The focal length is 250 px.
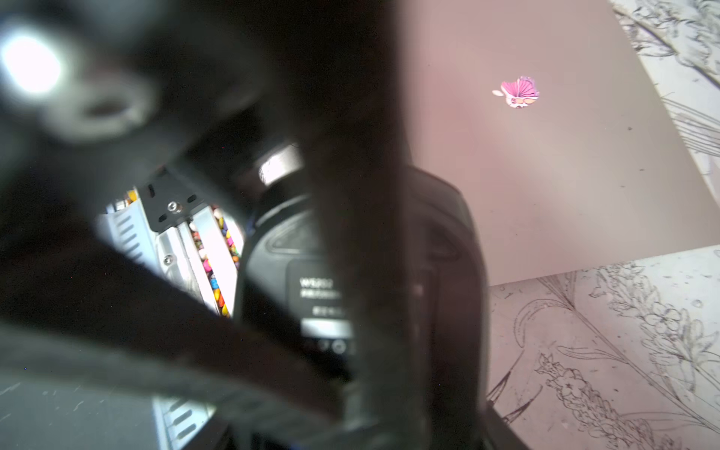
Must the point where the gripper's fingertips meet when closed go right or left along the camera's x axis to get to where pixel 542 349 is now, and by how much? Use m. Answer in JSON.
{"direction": "right", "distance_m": 0.148}

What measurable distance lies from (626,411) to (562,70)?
273mm

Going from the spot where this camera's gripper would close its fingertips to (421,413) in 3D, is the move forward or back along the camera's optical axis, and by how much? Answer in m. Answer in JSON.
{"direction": "back", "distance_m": 0.039}

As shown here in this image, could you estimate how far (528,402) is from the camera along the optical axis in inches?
7.60

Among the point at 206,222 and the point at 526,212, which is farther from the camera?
the point at 206,222

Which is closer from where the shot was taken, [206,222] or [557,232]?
[557,232]

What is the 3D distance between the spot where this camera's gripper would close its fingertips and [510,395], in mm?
174

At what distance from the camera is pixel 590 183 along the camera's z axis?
8.64 inches

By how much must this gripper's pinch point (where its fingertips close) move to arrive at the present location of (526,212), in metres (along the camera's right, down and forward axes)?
(0.151, -0.057, 0.127)

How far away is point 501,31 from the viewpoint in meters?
0.265

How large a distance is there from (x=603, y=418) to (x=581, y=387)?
0.021 meters

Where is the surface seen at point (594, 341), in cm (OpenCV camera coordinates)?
(18.6, 8.8, 19.5)

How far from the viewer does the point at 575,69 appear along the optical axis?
0.801ft

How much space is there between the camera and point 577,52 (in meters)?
0.248

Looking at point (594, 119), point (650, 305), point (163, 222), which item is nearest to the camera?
point (650, 305)

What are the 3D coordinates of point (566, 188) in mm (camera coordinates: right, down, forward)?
(187, -26, 221)

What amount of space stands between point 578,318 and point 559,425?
0.247 ft

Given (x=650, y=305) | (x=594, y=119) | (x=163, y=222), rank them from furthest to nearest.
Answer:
(x=163, y=222)
(x=594, y=119)
(x=650, y=305)

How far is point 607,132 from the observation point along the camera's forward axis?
0.226 meters

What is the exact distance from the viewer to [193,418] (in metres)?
0.223

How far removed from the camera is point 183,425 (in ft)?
0.730

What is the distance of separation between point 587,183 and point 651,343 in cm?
12.2

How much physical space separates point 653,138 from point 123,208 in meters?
0.530

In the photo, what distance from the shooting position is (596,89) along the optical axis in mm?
237

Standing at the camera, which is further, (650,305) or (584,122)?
(584,122)

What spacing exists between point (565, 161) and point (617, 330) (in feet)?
0.439

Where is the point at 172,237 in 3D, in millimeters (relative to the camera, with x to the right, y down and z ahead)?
(-191, 16, 266)
